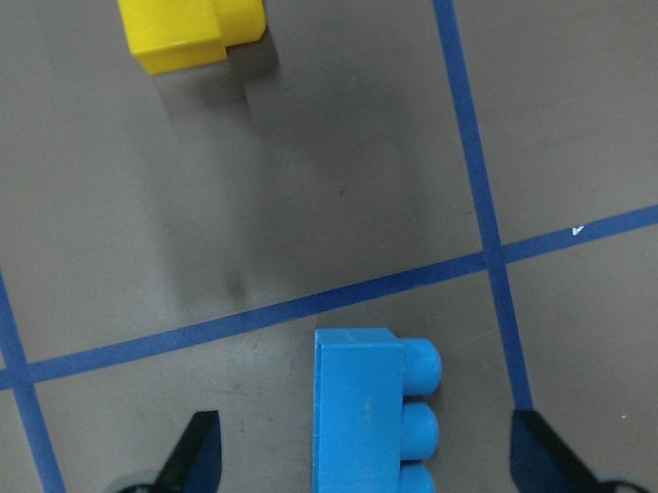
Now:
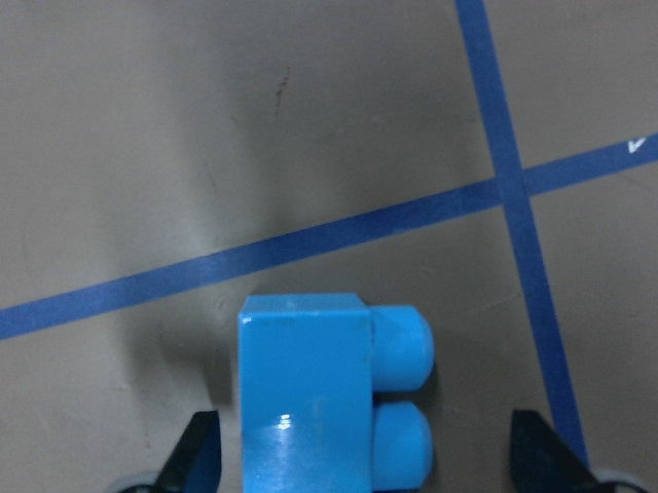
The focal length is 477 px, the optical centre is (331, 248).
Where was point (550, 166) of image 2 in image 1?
[520, 244]
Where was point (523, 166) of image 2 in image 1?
[502, 244]
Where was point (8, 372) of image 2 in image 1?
[150, 378]
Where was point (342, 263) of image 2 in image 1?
[379, 307]
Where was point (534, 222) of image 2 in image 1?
[508, 281]
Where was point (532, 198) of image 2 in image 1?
[507, 265]
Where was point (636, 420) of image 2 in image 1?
[574, 417]
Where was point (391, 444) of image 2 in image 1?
[413, 429]
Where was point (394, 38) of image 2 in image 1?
[419, 157]
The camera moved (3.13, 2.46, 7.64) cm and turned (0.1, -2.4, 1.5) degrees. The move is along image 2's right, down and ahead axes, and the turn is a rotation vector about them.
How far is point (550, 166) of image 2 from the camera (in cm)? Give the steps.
Match in image 1: (520, 244)
Lens distortion: small
With the camera's turn undone = (520, 244) rotated by (-0.1, 2.4, -1.5) degrees = (543, 239)
Disparity in y = 239 - 166 = 73 px
Pixels from centre = 239 - 248 = -9 px
Depth = (focal length * move down - pixels from centre * move ahead) / disparity = (477 * 2.46 - (-9) * 7.64) / 73 = (1173.42 - (-68.76)) / 73 = 1242.18 / 73 = 17.0 cm
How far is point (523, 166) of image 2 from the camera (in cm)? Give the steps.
Match in image 1: (502, 244)
Lens distortion: small
With the camera's turn undone = (502, 244) rotated by (-0.1, 2.4, -1.5) degrees = (525, 240)
Disparity in y = 240 - 166 = 74 px
Pixels from centre = 240 - 248 = -8 px
Depth = (focal length * move down - pixels from centre * move ahead) / disparity = (477 * 2.46 - (-8) * 7.64) / 74 = (1173.42 - (-61.12)) / 74 = 1234.54 / 74 = 16.7 cm
